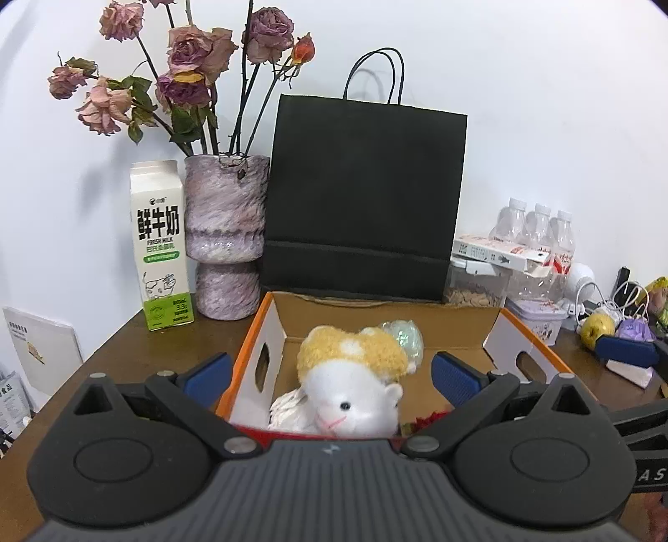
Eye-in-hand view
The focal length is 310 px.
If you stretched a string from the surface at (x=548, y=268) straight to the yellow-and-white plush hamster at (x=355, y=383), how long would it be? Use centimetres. Close to 33.1 cm.
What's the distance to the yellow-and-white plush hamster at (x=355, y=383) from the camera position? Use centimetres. The camera is 21.1 cm from the yellow-and-white plush hamster at (x=355, y=383).
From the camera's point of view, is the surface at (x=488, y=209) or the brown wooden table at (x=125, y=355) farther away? It would be the surface at (x=488, y=209).
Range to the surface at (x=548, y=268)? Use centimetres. Looks like 35.8 cm.
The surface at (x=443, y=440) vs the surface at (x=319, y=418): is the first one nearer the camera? Yes.
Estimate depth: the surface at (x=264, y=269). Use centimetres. About 41.9 cm from the camera.
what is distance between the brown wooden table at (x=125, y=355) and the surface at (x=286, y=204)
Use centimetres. I get 29.2 cm.
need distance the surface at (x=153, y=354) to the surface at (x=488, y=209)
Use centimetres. About 57.4 cm.
